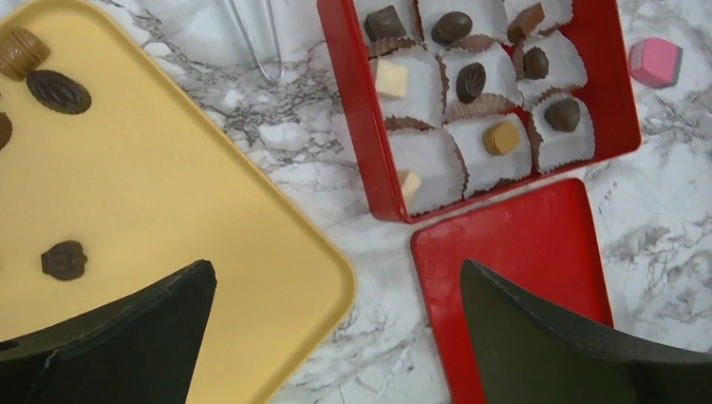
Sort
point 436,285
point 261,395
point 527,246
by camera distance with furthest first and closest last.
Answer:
point 527,246, point 436,285, point 261,395

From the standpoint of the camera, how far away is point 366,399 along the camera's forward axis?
0.352m

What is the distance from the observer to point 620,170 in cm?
44.7

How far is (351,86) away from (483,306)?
23.3 centimetres

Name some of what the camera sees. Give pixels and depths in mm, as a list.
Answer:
- square red box [368,126]: 308 mm
- flat yellow plastic tray [187,194]: 305 mm
- small pink block [654,62]: 437 mm
- white marble counter [672,222]: 473 mm

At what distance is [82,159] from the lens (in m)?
0.284

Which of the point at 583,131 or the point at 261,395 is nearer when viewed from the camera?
the point at 261,395

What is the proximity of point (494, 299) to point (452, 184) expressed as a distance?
266mm

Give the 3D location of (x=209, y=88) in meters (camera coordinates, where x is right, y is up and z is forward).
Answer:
(-0.111, 0.085, 0.313)

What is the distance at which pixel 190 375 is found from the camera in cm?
12.5

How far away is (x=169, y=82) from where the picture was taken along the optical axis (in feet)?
0.956

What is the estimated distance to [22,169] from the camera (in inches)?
10.75

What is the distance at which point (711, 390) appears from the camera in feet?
0.153

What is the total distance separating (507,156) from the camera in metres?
0.393

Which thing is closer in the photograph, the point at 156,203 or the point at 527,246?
the point at 156,203

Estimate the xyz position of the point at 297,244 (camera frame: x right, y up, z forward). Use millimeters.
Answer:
(-47, -35, 331)

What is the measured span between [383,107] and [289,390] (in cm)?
24.5

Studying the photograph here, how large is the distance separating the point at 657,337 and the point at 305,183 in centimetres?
44.6
